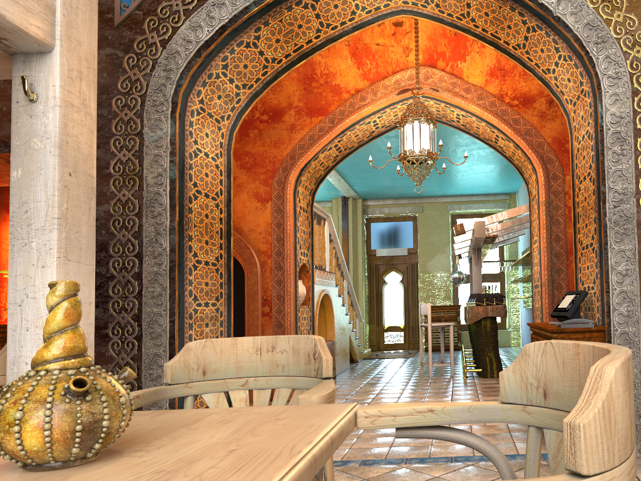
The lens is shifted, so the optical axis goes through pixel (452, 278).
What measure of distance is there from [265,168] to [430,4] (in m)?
3.62

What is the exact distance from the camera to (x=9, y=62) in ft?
8.06

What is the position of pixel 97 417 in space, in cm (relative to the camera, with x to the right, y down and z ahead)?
(-62, 25, 94)

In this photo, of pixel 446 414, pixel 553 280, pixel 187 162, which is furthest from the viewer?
pixel 553 280

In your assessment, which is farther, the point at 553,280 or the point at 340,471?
the point at 553,280

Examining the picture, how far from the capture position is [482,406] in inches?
54.8

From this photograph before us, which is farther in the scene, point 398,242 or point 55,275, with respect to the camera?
point 398,242

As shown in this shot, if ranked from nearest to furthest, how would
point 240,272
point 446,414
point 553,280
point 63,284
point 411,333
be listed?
point 63,284, point 446,414, point 553,280, point 240,272, point 411,333

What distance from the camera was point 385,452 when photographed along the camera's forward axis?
467 centimetres

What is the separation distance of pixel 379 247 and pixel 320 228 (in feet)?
19.4

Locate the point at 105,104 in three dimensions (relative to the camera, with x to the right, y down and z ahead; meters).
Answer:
(-2.96, -1.48, 4.55)

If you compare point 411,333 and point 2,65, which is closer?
point 2,65

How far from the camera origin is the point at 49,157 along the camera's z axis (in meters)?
2.36

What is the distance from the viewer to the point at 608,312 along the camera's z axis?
14.4ft

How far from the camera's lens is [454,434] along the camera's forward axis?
1398 mm

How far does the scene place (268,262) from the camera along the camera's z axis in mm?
7693

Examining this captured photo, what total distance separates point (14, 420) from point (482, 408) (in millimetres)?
963

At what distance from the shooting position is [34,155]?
2358 mm

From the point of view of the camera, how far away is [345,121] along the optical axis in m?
7.68

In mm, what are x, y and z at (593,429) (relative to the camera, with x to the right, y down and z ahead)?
(219, 223, 791)

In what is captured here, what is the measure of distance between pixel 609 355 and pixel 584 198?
4344mm

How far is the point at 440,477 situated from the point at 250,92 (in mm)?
4244

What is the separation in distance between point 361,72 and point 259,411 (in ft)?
23.2
